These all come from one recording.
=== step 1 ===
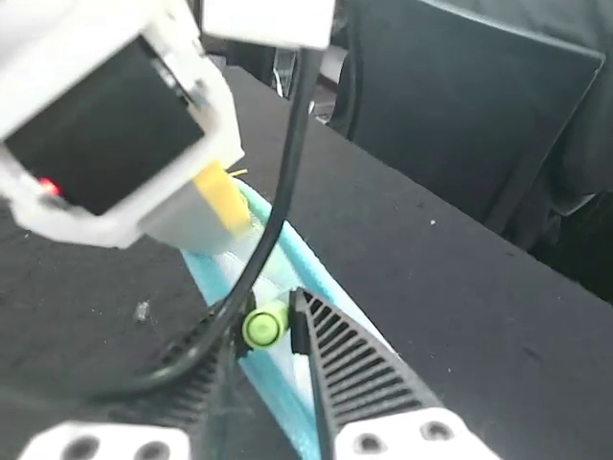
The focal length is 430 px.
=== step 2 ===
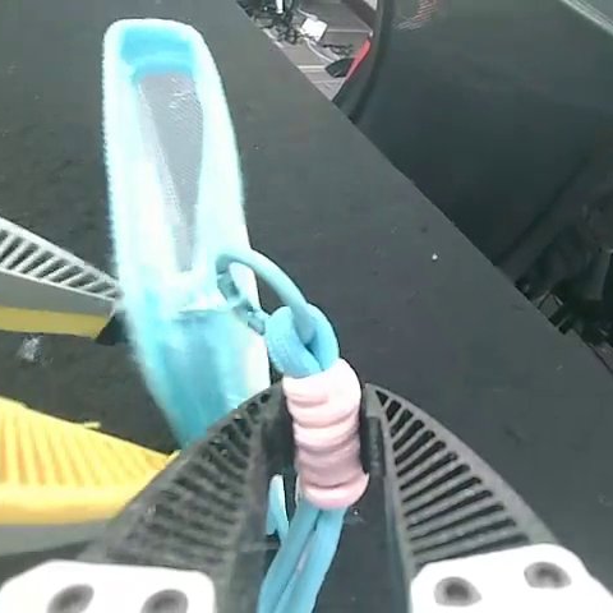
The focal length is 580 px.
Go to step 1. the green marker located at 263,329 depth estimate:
0.12 m
